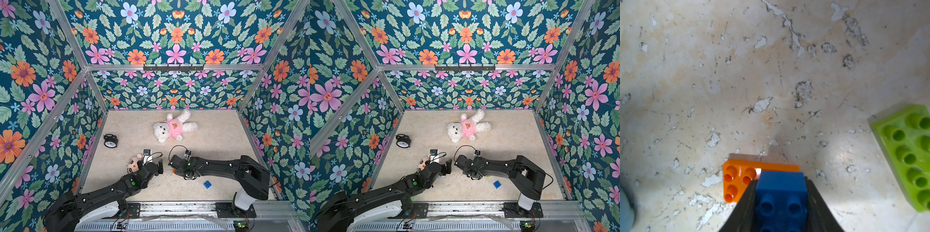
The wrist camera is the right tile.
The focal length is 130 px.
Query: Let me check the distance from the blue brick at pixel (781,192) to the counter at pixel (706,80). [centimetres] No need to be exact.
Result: 10 cm
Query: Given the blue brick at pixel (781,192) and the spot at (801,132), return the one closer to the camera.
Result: the blue brick at pixel (781,192)
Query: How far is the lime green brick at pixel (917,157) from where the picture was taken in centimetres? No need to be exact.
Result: 8 cm
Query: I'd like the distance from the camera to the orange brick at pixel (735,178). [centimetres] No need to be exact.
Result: 11 cm
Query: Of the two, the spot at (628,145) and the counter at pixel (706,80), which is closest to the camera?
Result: the counter at pixel (706,80)
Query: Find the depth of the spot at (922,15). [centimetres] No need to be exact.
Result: 8 cm
